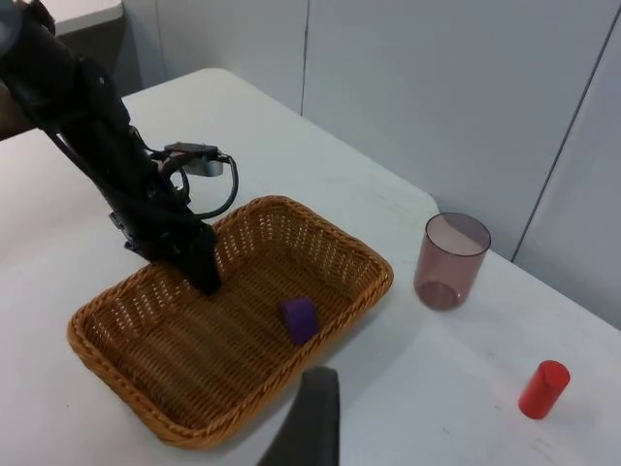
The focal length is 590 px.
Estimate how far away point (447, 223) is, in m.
0.658
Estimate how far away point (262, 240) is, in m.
0.720
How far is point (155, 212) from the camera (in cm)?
56.1
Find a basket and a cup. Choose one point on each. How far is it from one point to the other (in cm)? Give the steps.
Basket: at (197, 361), depth ≈ 59.9 cm
Cup: at (458, 242), depth ≈ 65.9 cm
Gap across the image ≈ 30.4 cm
Depth gap = 65.9 − 59.9 = 6.0 cm
Distance = √(gap across the image² + depth gap²) = √(30.4² + 6.0²) = 31.0 cm
